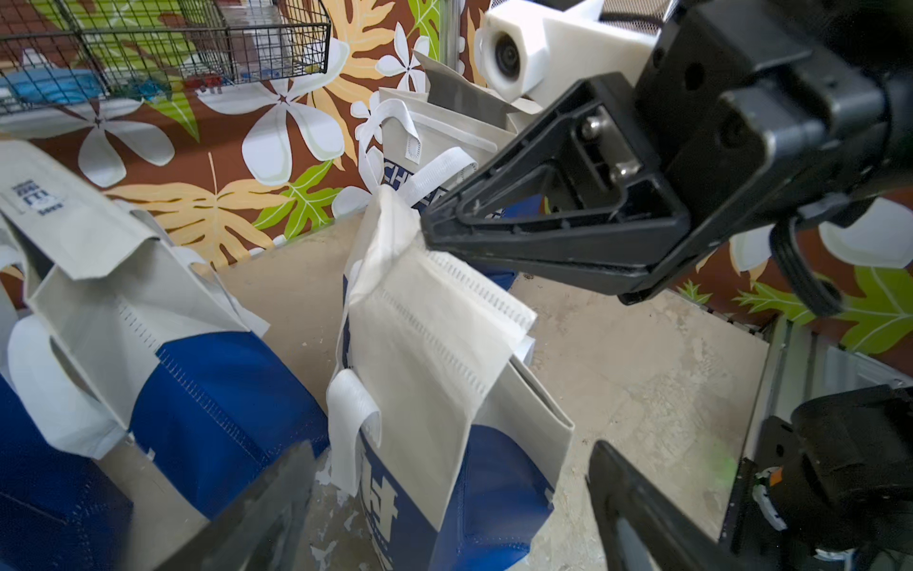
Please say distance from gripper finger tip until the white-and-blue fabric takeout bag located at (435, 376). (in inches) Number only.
0.9
